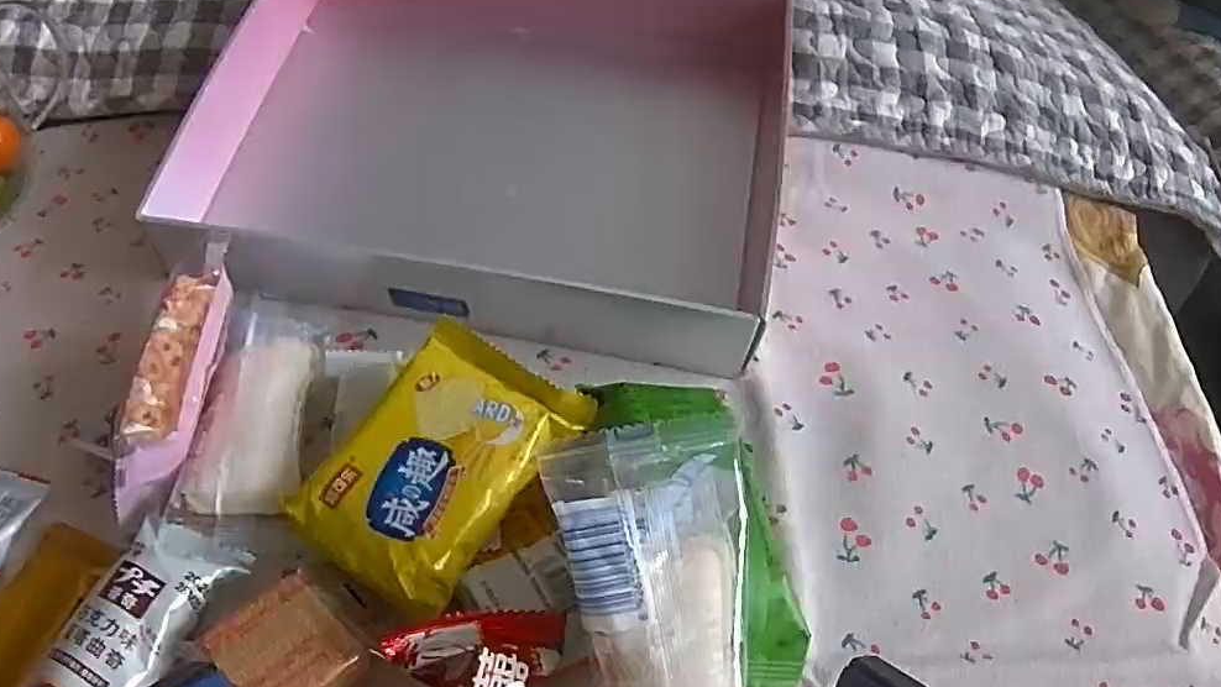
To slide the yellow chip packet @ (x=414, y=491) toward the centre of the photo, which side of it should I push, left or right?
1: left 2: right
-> 1
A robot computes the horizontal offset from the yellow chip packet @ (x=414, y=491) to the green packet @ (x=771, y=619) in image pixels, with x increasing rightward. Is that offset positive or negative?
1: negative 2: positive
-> 2
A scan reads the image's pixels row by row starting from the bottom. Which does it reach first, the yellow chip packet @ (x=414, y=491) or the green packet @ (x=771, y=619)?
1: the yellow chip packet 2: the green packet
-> 2
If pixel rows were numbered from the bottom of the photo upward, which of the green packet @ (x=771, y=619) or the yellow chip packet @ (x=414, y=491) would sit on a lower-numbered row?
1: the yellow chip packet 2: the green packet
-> 2
